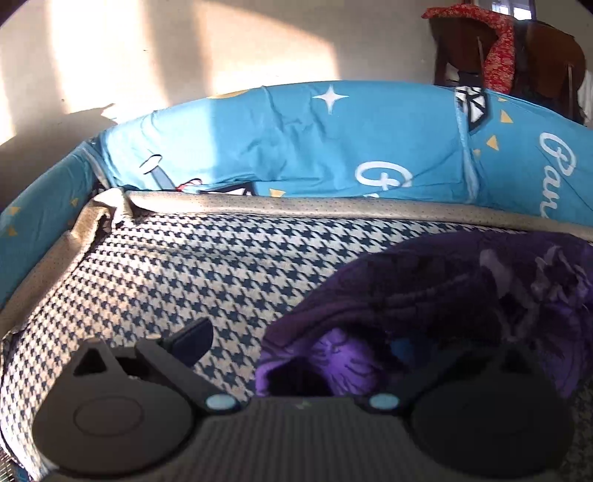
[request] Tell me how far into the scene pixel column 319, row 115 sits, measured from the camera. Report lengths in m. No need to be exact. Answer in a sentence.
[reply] The estimated depth of pixel column 319, row 115 from the camera is 0.35 m.
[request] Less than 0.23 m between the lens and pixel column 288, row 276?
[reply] no
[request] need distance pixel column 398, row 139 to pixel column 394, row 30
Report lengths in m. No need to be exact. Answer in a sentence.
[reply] The vector from pixel column 398, row 139 to pixel column 394, row 30 has a length of 1.11 m.
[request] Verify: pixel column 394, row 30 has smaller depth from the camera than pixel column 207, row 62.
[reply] no
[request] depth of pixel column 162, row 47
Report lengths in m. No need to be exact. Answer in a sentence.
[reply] From where the picture was taken, pixel column 162, row 47 is about 0.52 m away.
